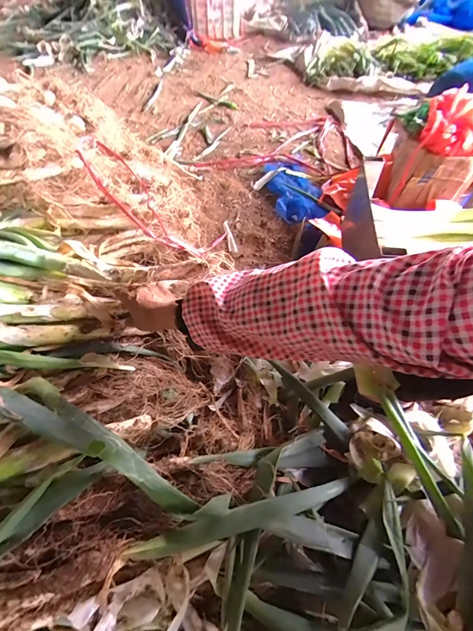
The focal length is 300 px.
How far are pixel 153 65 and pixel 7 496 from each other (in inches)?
88.83

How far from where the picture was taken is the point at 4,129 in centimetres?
51.8

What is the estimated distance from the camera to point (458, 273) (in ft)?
0.666

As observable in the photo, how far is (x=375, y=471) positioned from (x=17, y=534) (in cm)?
55.0

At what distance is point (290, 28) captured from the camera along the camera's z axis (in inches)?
84.30

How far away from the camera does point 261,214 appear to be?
1.047 metres

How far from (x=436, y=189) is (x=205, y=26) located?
2.012 m

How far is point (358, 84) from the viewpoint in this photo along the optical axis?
1.665 metres

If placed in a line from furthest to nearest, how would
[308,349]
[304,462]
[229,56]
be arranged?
[229,56] > [304,462] > [308,349]

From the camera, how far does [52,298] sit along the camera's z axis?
53.4cm

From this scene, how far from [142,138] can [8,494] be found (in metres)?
1.403

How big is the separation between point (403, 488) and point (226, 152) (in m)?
1.259

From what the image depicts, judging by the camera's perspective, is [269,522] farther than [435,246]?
No

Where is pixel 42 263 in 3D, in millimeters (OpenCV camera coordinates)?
(-330, -89, 515)

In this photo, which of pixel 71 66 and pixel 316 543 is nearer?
pixel 316 543

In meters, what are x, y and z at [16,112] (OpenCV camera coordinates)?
(-0.398, -0.366, 0.546)

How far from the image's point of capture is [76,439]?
0.394 m

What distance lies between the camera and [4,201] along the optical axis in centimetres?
55.9

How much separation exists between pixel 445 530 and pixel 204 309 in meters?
0.534

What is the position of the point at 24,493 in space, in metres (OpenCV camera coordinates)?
(-0.295, 0.248, 0.420)

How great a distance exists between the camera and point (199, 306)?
37.3 cm

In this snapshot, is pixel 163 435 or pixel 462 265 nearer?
pixel 462 265

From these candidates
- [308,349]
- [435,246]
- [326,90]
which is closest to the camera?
[308,349]
